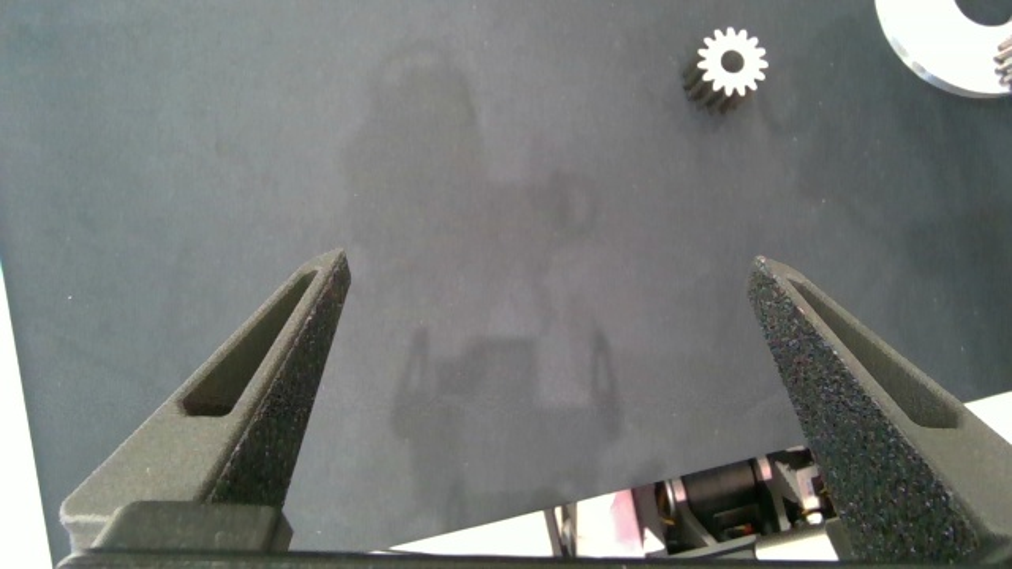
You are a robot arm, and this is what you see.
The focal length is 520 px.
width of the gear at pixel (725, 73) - 4.1 cm
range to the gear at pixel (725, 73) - 30.5 cm
